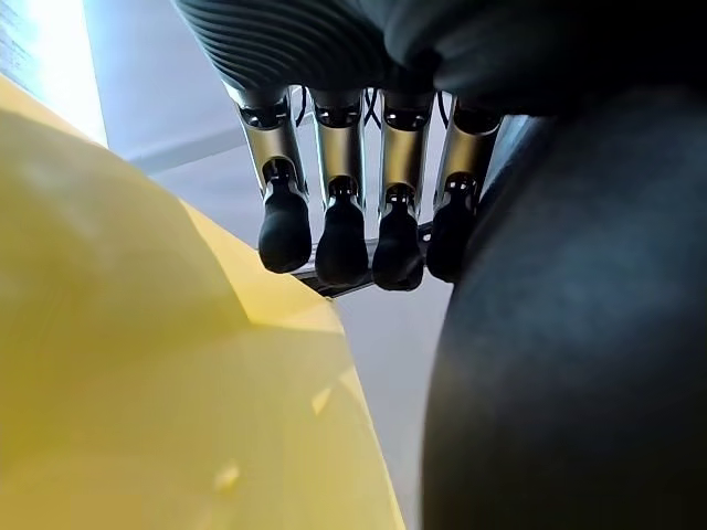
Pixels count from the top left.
[request] Can you tell how far the spot at (53, 430) is from the camera? A rough figure will do. Reply in plain English.
[reply] I'd say 93 mm.
[request] Can you tell how far the spot at (393, 282) is from the camera? A rough figure will do. Reply in plain English.
[reply] I'd say 113 mm.
[request] Can you tell how far the spot at (260, 140) is from the camera? A rough figure will do. Reply in plain English.
[reply] I'd say 108 mm.
[request] Can you tell how far the spot at (493, 315) is from the camera? A rough figure will do. Reply in plain English.
[reply] I'd say 65 mm.
[request] Can you tell how far the spot at (499, 240) is from the camera? A rough figure will do. Reply in plain English.
[reply] I'd say 68 mm.
[request] Can you tell how far the spot at (288, 255) is from the camera? A rough figure will do. Reply in plain English.
[reply] I'd say 111 mm.
[request] From this vantage point, how far off is the spot at (537, 391)? A rough figure will do. Reply in plain English.
[reply] Somewhere near 53 mm.
